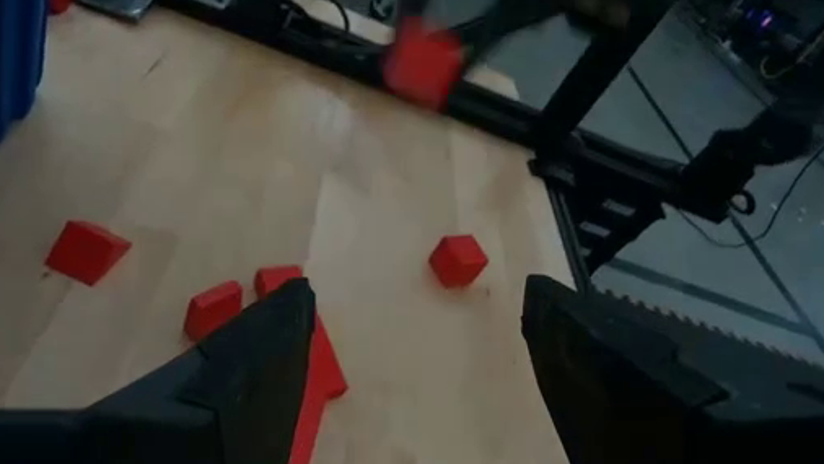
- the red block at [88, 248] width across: 0.03 meters.
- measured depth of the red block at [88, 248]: 0.31 meters.
